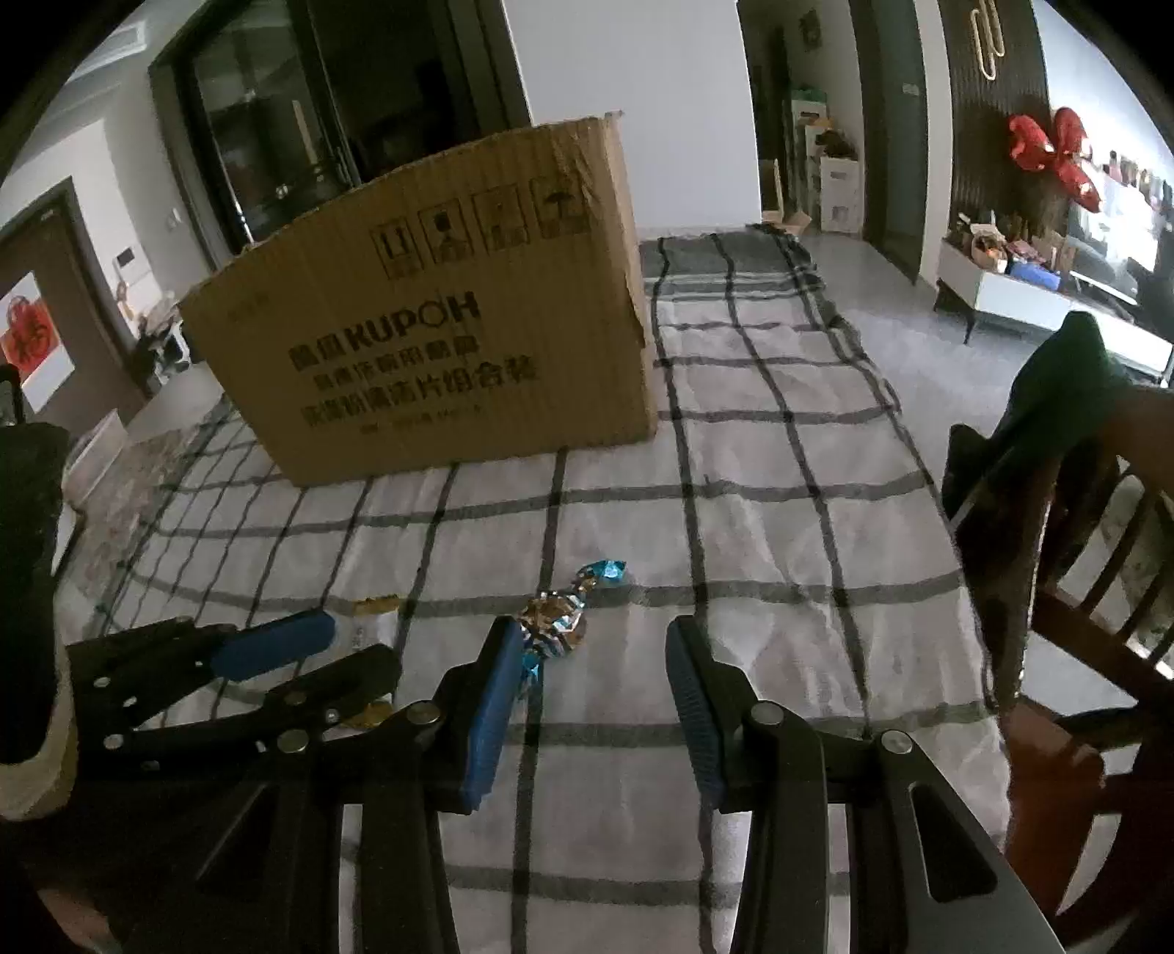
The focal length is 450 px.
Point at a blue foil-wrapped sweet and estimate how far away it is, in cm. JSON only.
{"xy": [552, 621], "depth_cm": 14.9}
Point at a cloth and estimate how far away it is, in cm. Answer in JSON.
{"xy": [780, 511], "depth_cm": 17.5}
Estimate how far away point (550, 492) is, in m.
0.208
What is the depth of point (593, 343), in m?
0.174
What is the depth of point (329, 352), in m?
0.173
